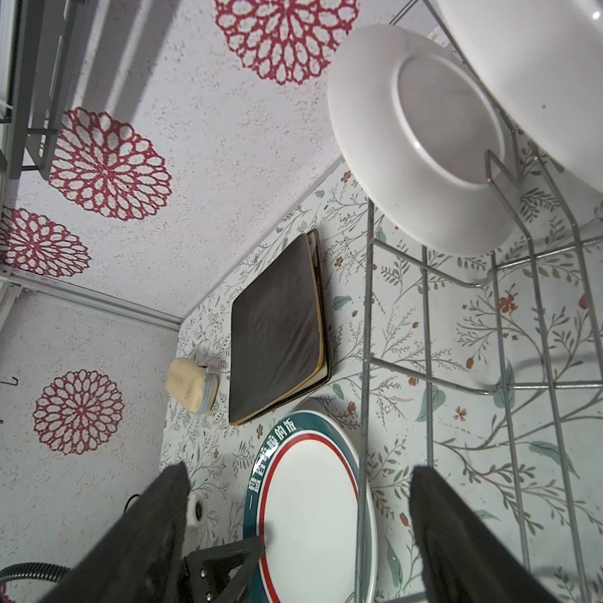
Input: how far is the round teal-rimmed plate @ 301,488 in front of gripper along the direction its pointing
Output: The along-axis distance from the fingertips to the round teal-rimmed plate @ 301,488 works out to 180 millimetres.
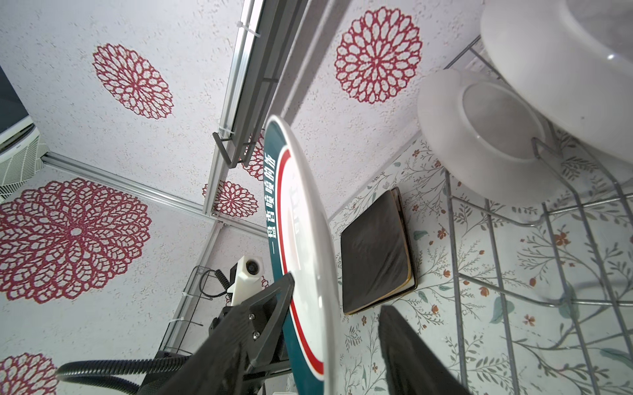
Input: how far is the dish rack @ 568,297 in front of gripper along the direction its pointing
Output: The along-axis distance from the fingertips to the dish rack @ 568,297 works out to 74 millimetres.
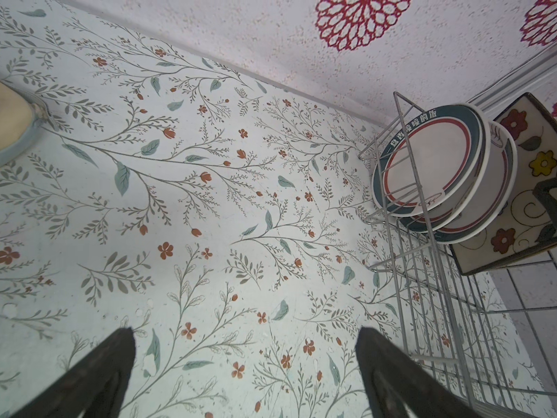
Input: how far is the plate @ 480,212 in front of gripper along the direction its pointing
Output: The along-axis distance from the fingertips to the plate @ 480,212 works out to 240 millimetres.
